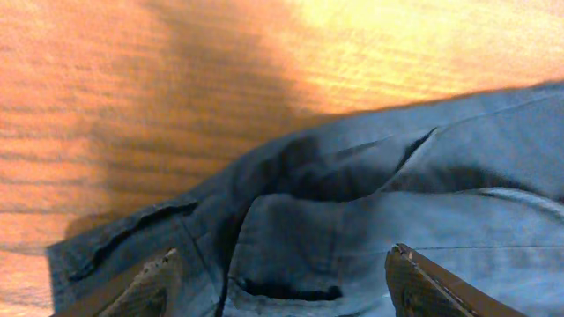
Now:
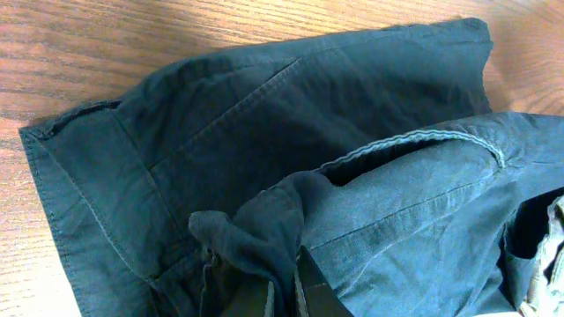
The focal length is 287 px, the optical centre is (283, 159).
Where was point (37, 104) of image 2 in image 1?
[70, 229]
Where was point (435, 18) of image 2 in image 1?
out of view
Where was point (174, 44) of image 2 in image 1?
[260, 125]
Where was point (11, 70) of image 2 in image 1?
[41, 180]
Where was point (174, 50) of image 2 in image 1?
[261, 134]
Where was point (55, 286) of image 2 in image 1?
out of view
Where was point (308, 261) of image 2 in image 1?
on the gripper
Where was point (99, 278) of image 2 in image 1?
out of view
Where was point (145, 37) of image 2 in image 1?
[223, 118]
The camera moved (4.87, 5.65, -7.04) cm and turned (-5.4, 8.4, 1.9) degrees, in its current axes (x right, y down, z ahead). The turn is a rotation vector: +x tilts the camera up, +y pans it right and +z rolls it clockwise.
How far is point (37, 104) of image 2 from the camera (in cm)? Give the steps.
Same point in image 1: (70, 229)
Lens distortion: small
Without the rotation = (70, 229) rotated by (5.4, -8.4, -1.9) degrees = (4, 217)
Shift in y = 217 - 104 = 113 px
Pixels from centre = 217 - 159 = 58 px
Depth = (focal length · move down - pixels from centre · move ahead) / shift = (287 · 5.65 - 58 · (-7.04)) / 113 = (1621.55 - (-408.32)) / 113 = 2029.87 / 113 = 18.0 cm
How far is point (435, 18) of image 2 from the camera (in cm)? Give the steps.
Same point in image 1: out of view, so can't triangulate
Depth by eye ≈ 36.5 cm
